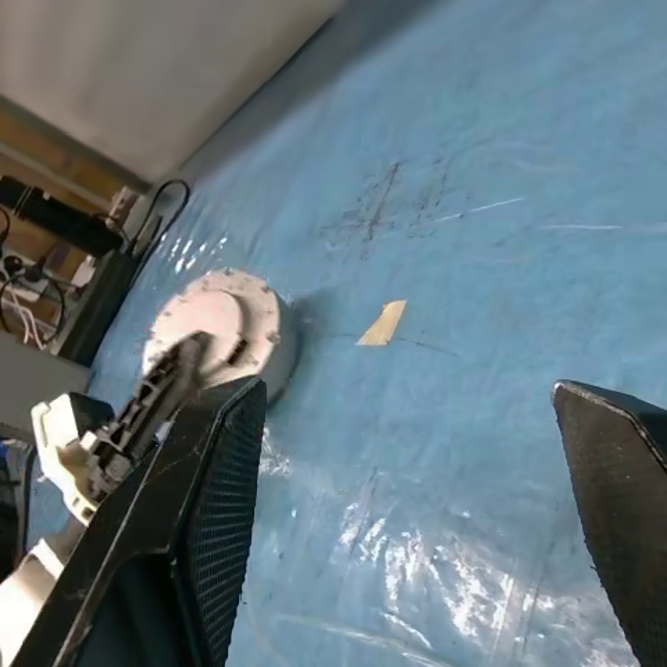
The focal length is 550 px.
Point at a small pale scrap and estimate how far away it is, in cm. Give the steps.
Location: (381, 332)
Edge pixels: (371, 345), (404, 300)
Size in pixels = sqrt((404 - 371)**2 + (345 - 300)**2) = 56 px
Actual size ~ 2.7 cm
Distance from the camera = focal length * actual size / size in pixels = 550 * 2.7 / 56 = 26.5 cm
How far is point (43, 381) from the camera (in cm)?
70.5
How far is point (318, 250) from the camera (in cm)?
37.0
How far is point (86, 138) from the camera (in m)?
1.112
